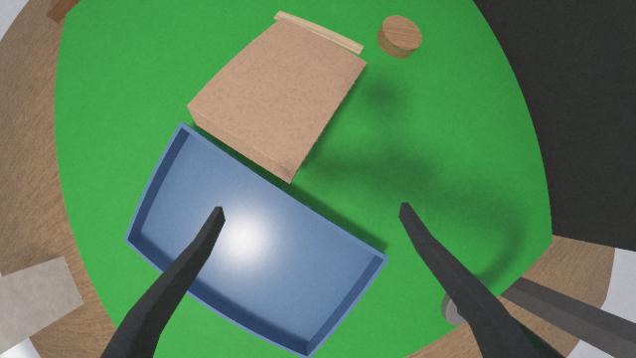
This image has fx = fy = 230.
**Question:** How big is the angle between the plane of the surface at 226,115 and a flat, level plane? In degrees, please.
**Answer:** About 17 degrees

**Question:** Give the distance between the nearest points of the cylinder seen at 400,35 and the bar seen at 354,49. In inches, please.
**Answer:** About 1.0 inches

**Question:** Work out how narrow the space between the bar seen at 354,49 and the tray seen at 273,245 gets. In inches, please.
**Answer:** About 7.9 inches

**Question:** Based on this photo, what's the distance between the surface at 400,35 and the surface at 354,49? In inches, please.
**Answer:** About 2.9 inches

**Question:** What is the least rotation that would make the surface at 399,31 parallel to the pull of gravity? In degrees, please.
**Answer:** About 90 degrees

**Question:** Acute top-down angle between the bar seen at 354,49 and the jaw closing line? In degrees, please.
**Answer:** About 28 degrees

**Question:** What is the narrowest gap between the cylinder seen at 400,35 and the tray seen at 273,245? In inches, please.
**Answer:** About 9.8 inches

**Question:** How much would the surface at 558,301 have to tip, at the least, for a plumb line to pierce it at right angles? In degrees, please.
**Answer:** About 90 degrees

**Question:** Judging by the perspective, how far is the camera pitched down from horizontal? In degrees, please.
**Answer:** About 85 degrees

